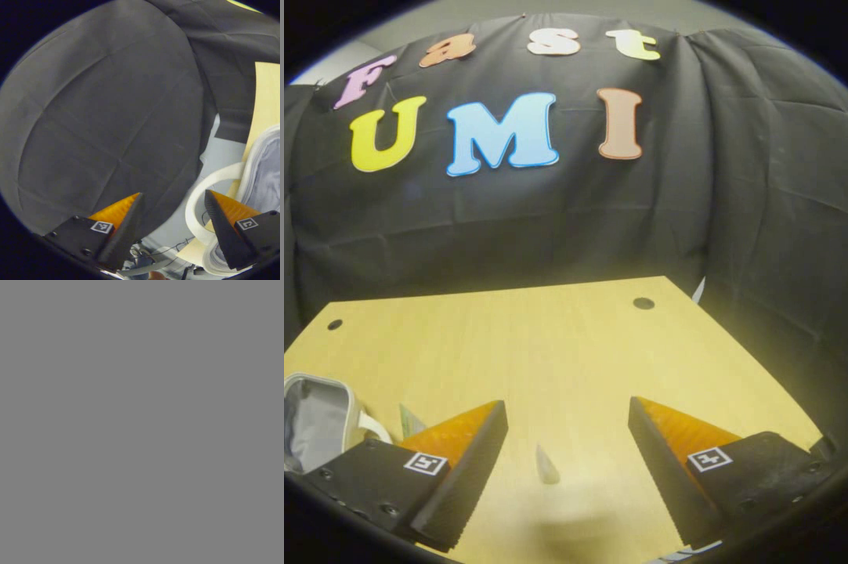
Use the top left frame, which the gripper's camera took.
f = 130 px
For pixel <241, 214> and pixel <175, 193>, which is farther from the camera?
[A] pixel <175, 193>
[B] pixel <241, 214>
A
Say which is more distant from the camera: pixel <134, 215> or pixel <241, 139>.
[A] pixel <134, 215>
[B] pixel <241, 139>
B
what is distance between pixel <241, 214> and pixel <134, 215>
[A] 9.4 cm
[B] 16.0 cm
A
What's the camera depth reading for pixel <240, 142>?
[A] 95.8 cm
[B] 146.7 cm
A
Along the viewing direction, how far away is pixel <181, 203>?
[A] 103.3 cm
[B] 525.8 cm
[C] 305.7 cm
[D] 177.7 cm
A
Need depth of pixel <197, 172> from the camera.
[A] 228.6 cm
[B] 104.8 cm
B
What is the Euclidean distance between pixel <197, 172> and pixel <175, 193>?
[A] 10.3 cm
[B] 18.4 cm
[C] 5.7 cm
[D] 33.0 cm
D
